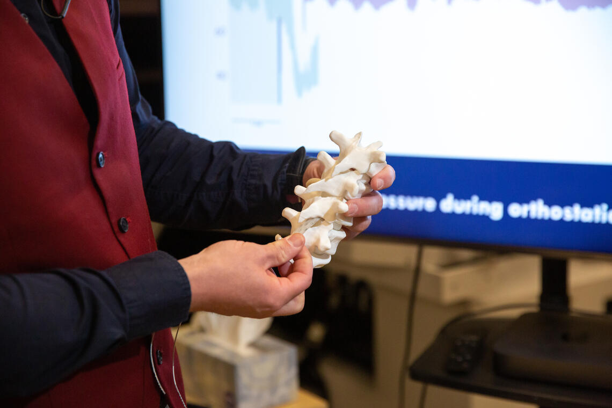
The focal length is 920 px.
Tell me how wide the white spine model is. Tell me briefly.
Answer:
Close to 0.07 m.
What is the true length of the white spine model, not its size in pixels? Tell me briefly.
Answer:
Around 0.16 m, longest side.
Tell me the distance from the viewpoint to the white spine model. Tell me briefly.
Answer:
Estimated at 1.05 m.
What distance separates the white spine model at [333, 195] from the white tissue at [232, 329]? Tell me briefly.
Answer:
Roughly 0.65 m.
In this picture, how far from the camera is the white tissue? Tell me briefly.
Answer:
The depth is 1.64 m.
